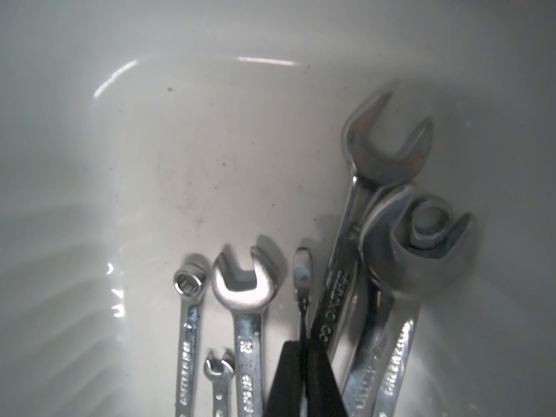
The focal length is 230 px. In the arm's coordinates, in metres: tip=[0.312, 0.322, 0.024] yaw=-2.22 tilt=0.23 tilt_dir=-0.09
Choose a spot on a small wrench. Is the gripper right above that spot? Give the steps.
Small wrench: pixel (219, 368)
Where the gripper would land: (299, 328)
Offset right in the picture ≈ -0.039 m
Offset up in the picture ≈ -0.023 m
Picture right, in the arm's axes = (cos(yaw), sin(yaw)) = (cos(-2.22), sin(-2.22)) = (-0.605, -0.797)
Picture up, in the arm's axes = (-sin(yaw), cos(yaw)) = (0.797, -0.605)
Move = offset right · picture right + offset up · picture up = -0.039 · (-0.605, -0.797) + (-0.023) · (0.797, -0.605) = (0.005, 0.045) m
Target = tip + move = (0.312, 0.322) + (0.005, 0.045) = (0.317, 0.367) m
Length of the move = √(0.005² + 0.045²) = 0.045 m
Lined up (within 0.02 m)? 0.045 ≥ 0.02, so no
